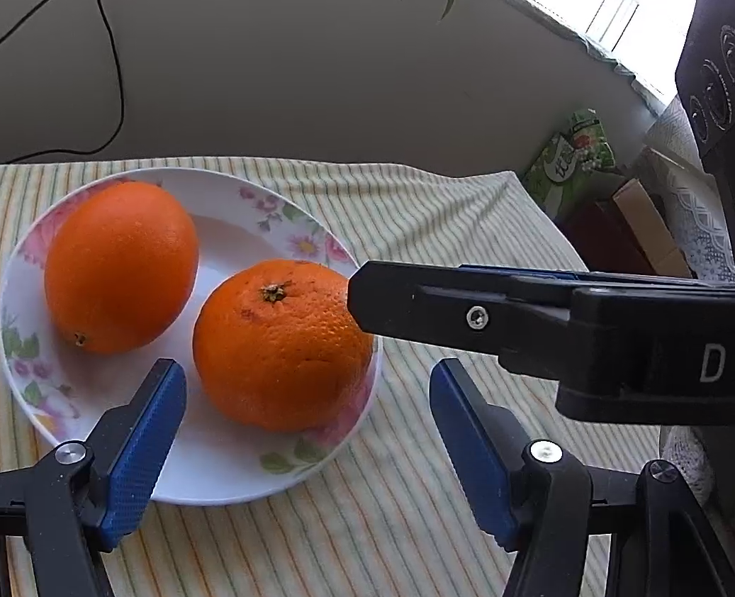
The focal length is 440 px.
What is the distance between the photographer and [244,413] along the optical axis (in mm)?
154

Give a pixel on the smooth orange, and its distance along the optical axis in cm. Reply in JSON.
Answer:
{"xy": [122, 267], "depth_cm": 14.2}

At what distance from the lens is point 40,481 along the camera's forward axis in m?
0.059

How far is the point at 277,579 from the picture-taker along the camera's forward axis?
149 mm

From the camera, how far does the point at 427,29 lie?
0.485 meters

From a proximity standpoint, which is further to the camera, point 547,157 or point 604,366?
point 547,157

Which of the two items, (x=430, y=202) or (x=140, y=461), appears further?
(x=430, y=202)

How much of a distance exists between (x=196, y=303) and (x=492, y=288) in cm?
16.3

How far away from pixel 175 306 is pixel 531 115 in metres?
0.740

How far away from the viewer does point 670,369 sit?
0.055 metres

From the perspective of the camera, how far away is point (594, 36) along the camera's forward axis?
157.9 centimetres

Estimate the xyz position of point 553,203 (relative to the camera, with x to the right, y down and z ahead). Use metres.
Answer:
(0.377, -0.180, 0.804)

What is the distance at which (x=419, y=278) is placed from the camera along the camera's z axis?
104 mm

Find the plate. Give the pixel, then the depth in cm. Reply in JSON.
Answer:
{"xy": [204, 480], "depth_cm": 14.2}

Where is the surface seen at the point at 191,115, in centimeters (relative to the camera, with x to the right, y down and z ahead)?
(-20.6, -21.6, 45.4)

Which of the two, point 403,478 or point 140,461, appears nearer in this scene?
point 140,461

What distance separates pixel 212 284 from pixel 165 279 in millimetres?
63

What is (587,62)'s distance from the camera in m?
0.643

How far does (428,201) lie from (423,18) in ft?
0.958
